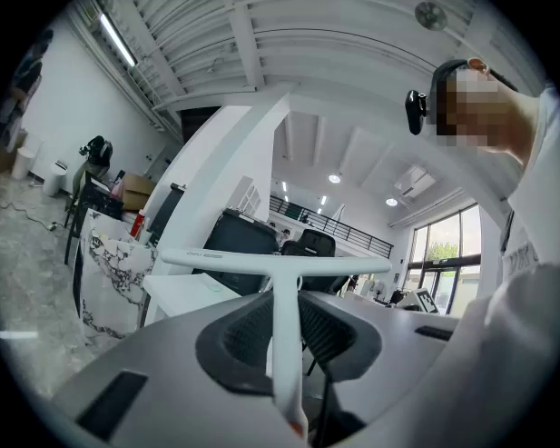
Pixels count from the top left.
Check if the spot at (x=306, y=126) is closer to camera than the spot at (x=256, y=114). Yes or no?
No
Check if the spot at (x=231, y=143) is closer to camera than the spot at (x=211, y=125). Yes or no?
Yes
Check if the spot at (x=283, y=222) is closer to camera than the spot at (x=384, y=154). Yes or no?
No
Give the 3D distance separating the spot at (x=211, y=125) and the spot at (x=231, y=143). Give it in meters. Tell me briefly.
Approximately 1.04 metres.
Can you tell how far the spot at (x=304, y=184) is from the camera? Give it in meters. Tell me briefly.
Looks like 6.24 metres.
